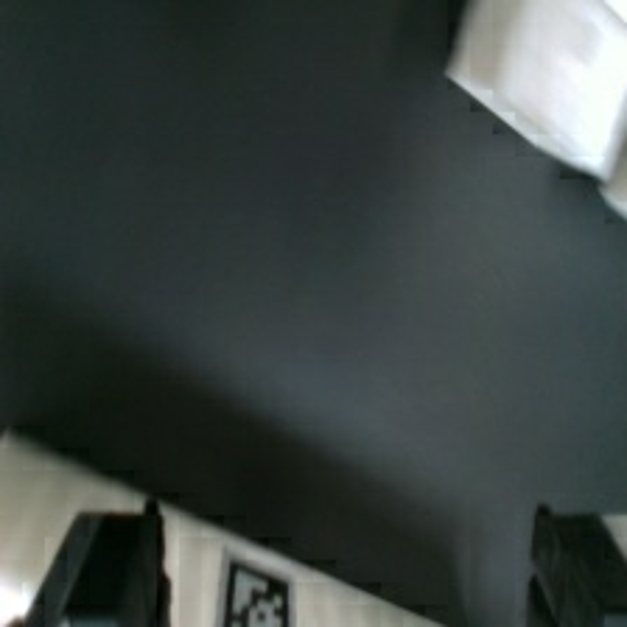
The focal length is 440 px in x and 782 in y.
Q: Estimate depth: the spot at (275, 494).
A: 14.7 centimeters
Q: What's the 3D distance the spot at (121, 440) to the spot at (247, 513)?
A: 4.2 centimeters
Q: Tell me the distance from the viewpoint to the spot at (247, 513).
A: 14.8 centimeters
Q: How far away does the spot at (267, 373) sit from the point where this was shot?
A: 13.9 centimeters
